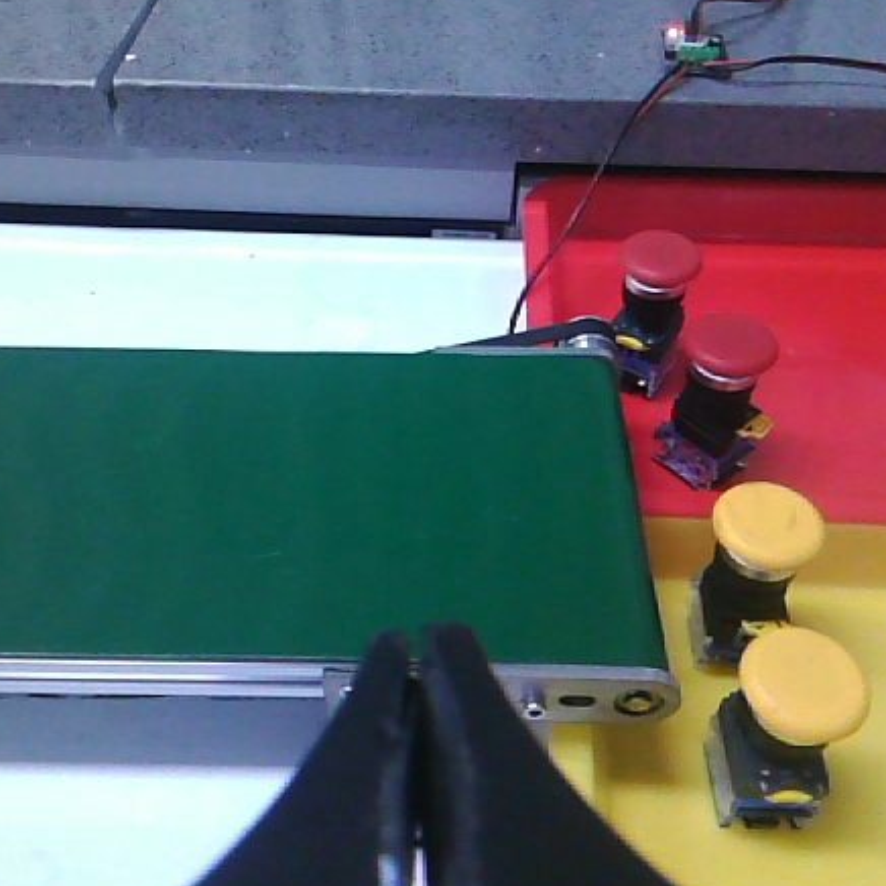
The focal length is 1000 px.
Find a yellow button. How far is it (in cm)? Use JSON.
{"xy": [803, 685], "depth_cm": 30.3}
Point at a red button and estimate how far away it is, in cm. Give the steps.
Location: (732, 346)
Endpoints: (685, 346), (777, 346)
Span in pixels = 777 - 685 = 92 px
Physical span ≈ 3.6 cm
Distance from the camera = focal length · physical span / span in pixels = 1000 · 3.6 / 92 = 39.1 cm
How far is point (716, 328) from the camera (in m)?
0.419
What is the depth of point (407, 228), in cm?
60.6
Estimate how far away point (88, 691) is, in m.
0.327
